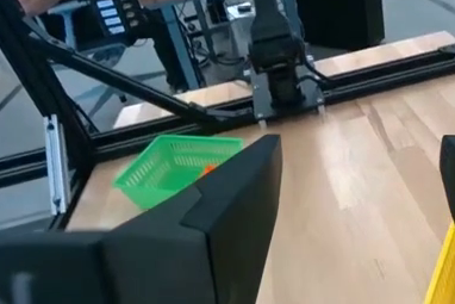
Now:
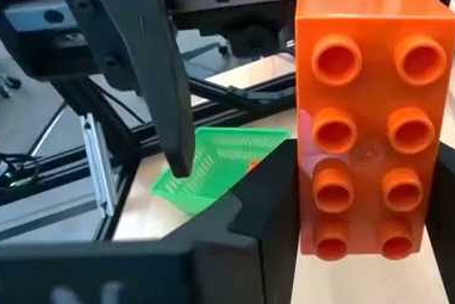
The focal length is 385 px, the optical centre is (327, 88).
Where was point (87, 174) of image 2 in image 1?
[40, 174]
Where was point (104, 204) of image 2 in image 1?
[57, 201]
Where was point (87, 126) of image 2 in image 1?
[50, 127]
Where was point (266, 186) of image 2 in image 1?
on the gripper
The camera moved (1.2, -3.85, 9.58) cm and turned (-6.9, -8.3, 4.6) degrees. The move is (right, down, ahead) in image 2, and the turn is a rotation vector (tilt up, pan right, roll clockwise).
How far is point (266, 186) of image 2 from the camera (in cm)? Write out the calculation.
Match in image 1: it moves with the camera, so can't triangulate
Depth by eye ≈ 7.4 cm
